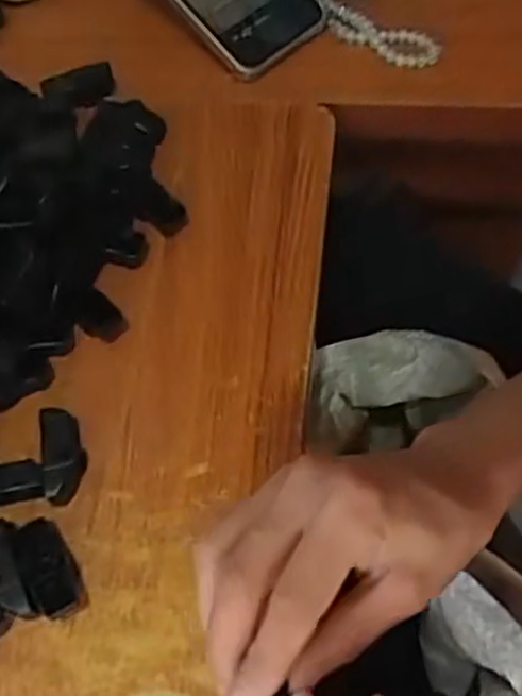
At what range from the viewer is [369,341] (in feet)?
1.72

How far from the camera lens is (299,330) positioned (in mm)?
408

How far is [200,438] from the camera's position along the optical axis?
37.8 cm

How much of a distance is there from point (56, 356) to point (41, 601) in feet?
0.44

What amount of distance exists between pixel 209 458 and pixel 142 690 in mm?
110

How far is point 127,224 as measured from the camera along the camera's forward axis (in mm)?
431

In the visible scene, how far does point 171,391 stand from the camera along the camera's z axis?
39.1cm

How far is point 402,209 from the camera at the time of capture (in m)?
0.58

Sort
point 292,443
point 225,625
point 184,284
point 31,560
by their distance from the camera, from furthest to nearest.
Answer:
1. point 184,284
2. point 292,443
3. point 31,560
4. point 225,625

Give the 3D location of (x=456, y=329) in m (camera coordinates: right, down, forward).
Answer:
(0.122, -0.011, 0.478)

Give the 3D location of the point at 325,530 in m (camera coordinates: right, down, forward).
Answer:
(0.022, 0.061, 0.252)

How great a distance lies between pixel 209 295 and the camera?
41.8 cm

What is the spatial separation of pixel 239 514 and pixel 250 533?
0.01 meters

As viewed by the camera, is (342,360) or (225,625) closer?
(225,625)

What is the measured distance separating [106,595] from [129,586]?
0.036ft

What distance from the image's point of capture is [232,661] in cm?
25.6

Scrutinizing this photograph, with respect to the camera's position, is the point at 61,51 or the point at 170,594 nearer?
the point at 170,594

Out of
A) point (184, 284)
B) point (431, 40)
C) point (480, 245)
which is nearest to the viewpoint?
point (184, 284)

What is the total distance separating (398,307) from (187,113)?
185 millimetres

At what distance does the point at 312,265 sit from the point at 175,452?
0.13 metres

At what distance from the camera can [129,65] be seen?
51.0 cm

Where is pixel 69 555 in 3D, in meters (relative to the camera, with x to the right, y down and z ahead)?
(-0.090, 0.098, 0.348)

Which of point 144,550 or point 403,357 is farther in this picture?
point 403,357
